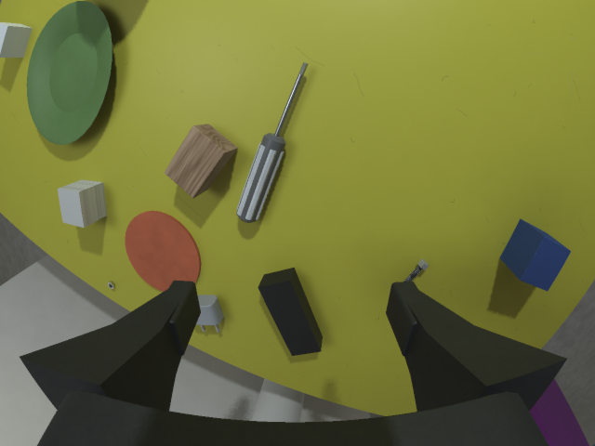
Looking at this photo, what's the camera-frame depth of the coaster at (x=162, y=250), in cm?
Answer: 29.1 cm.
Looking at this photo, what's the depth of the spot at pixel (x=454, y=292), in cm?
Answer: 26.5 cm.
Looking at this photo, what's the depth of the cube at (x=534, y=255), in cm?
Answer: 19.4 cm.
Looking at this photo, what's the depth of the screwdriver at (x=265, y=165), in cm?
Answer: 22.7 cm.
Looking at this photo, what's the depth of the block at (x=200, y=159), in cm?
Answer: 22.1 cm.
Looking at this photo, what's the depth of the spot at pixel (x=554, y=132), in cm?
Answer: 19.3 cm.
